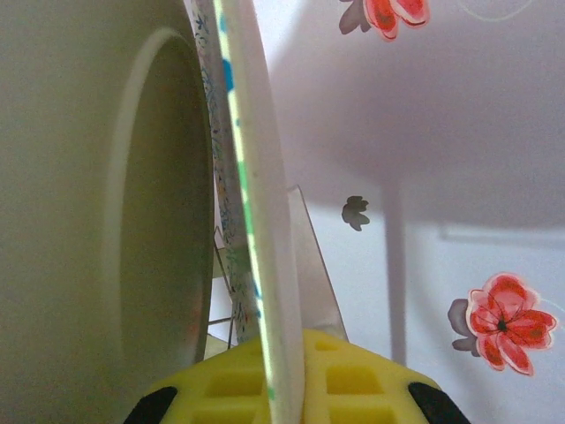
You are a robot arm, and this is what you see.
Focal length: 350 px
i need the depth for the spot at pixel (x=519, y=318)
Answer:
0.315 meters
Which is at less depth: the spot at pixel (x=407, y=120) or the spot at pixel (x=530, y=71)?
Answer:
The spot at pixel (x=530, y=71)
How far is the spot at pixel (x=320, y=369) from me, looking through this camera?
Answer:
0.069 meters
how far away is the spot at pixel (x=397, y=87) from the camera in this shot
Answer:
0.285 meters
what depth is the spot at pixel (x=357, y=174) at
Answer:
0.347 meters
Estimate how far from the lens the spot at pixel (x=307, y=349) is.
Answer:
0.078 meters
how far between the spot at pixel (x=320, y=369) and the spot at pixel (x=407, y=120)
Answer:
0.269 meters
